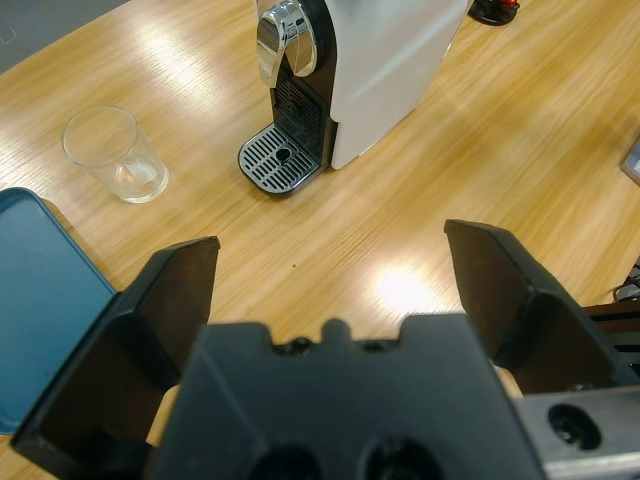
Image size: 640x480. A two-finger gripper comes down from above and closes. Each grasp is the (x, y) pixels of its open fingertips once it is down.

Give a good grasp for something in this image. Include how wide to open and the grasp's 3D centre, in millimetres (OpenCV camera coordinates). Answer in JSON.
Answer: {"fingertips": [[77, 178], [150, 128]], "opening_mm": 90, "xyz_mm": [-224, -113, 312]}

